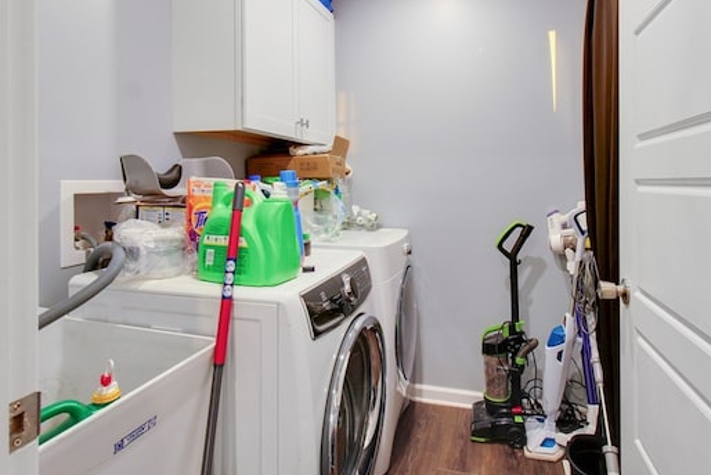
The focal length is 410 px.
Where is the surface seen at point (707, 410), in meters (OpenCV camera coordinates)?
(0.64, 0.32, 0.75)

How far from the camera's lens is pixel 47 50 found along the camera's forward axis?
49.6 inches

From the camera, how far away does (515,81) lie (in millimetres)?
2302

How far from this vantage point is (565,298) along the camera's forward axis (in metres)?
2.30

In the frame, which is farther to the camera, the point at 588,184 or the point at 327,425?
the point at 588,184

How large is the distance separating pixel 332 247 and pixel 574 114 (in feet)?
5.11

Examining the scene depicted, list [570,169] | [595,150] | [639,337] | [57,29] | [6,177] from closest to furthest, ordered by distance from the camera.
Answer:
[6,177] → [639,337] → [57,29] → [595,150] → [570,169]

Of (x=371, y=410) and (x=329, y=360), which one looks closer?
(x=329, y=360)

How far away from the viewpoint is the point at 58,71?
130cm

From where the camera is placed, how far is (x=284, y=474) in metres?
1.02

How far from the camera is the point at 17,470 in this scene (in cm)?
43

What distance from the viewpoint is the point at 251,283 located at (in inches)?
42.6

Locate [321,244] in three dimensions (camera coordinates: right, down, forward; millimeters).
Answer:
(-148, 29, 1833)

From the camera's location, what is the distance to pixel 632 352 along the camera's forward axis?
1.14 m

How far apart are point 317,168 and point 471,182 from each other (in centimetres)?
91

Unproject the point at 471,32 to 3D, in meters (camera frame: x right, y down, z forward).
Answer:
(0.67, -1.18, 2.35)

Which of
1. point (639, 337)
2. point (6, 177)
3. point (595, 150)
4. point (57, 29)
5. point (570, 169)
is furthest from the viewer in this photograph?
point (570, 169)

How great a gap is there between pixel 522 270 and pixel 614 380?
0.82 metres

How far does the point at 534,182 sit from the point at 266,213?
1.77 metres

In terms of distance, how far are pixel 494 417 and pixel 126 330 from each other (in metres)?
1.85

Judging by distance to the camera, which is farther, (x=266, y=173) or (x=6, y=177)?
(x=266, y=173)

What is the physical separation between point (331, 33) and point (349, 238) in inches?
53.9

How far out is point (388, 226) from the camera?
2.57 meters
